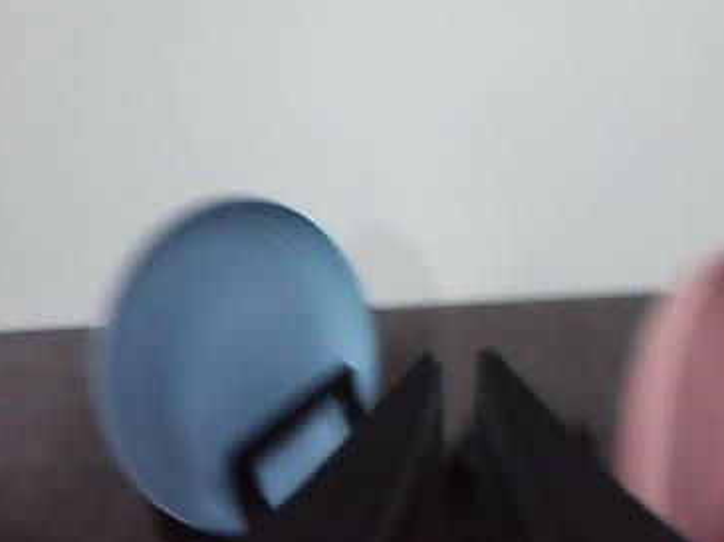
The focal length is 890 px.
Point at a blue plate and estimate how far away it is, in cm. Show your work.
Location: (242, 308)
Edge pixels: (122, 463), (336, 248)
Size in pixels = sqrt((336 - 122)**2 + (463 - 248)**2) = 303 px
Actual size ~ 19.3 cm
Depth = focal length * actual size / size in pixels = 890 * 19.3 / 303 = 56.7 cm
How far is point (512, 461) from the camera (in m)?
0.082
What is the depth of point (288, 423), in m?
0.529
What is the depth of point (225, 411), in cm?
54.5
